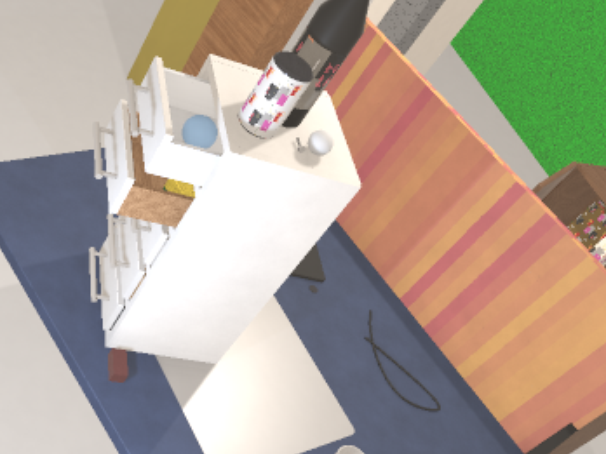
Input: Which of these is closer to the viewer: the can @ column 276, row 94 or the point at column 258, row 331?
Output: the can @ column 276, row 94
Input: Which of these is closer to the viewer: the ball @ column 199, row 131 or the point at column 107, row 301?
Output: the ball @ column 199, row 131
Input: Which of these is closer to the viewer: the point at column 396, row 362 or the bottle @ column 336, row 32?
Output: the bottle @ column 336, row 32
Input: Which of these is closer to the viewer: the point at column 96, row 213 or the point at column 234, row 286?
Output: the point at column 234, row 286
